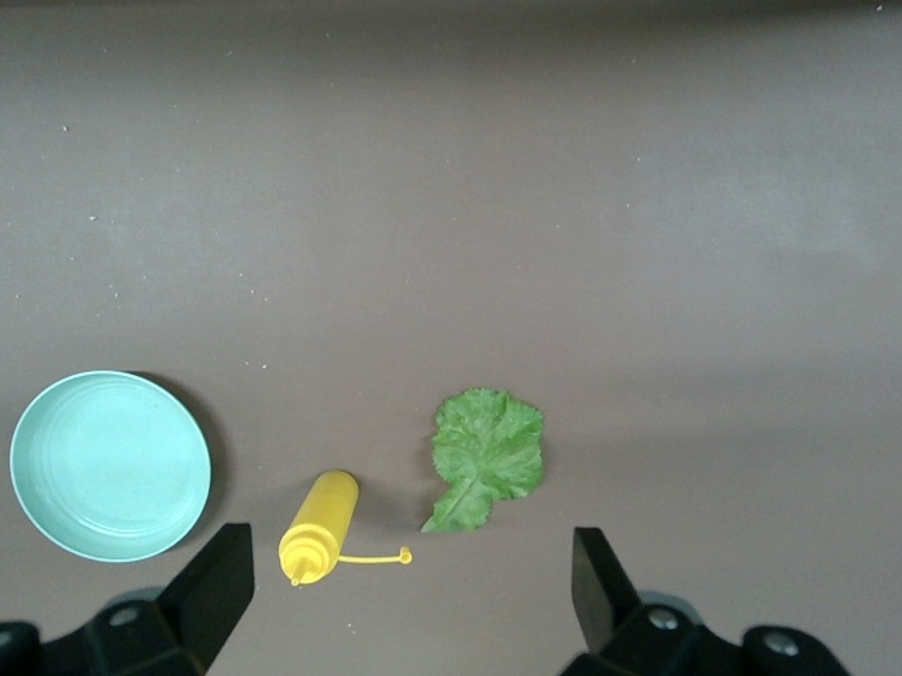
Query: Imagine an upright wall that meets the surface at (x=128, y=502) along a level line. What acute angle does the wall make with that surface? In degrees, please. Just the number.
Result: 89
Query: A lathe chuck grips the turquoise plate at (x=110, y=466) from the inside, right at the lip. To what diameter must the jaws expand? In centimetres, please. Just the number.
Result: 19.0
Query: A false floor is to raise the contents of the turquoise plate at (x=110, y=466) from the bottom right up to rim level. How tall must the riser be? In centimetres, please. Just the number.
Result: 1.8
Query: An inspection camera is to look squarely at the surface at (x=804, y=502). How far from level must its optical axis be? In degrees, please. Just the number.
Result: 90
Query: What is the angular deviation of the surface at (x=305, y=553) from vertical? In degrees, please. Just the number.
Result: 63
